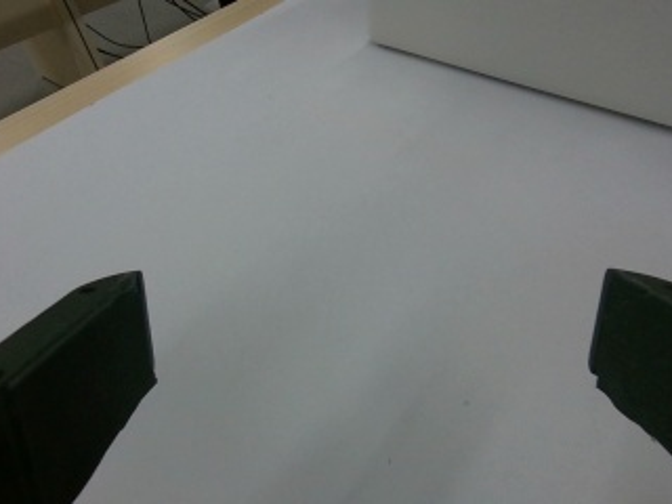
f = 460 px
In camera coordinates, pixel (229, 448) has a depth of 18.1cm.
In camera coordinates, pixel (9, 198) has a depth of 29.6cm.
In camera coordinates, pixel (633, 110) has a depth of 29.0cm.
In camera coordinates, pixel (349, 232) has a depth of 25.5cm.
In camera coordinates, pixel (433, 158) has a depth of 29.2cm.
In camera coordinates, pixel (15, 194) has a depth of 29.8cm.
